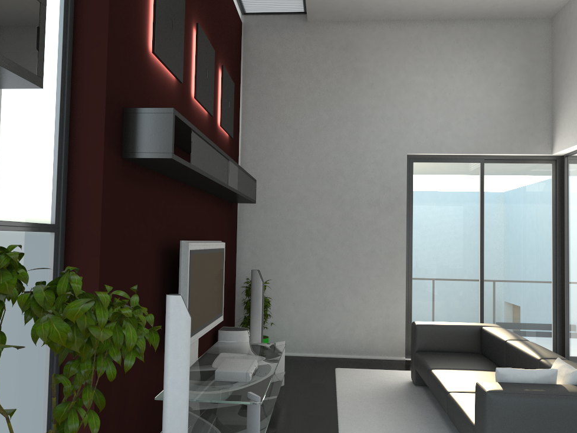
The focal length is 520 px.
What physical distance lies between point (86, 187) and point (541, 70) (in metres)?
6.22

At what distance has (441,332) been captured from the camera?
5503 millimetres

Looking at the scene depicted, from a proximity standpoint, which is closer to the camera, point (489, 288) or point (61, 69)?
point (61, 69)

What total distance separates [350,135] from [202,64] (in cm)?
278

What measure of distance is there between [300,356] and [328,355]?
36 centimetres

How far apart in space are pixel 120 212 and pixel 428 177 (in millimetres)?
4876

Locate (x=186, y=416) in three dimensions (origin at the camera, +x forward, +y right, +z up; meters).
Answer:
(3.15, -0.62, -1.21)

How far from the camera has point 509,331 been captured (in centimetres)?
512

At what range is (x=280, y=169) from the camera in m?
7.06

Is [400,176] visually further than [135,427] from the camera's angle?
Yes

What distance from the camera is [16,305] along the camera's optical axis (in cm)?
243

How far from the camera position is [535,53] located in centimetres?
688

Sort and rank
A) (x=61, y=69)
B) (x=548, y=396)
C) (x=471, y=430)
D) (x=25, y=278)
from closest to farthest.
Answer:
(x=25, y=278)
(x=61, y=69)
(x=548, y=396)
(x=471, y=430)

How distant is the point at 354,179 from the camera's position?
22.9 ft

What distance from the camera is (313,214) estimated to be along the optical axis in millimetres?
6992

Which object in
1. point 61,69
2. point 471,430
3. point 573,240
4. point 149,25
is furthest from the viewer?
point 573,240

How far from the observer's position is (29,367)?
100 inches

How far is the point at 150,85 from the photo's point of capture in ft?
11.7

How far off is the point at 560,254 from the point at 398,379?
286 cm

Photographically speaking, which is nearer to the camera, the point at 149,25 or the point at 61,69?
the point at 61,69

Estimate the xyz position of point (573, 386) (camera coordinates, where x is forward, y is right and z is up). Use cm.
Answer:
(316, 171, -102)

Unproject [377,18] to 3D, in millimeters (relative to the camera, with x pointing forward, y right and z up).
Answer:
(6990, 1192, 2640)
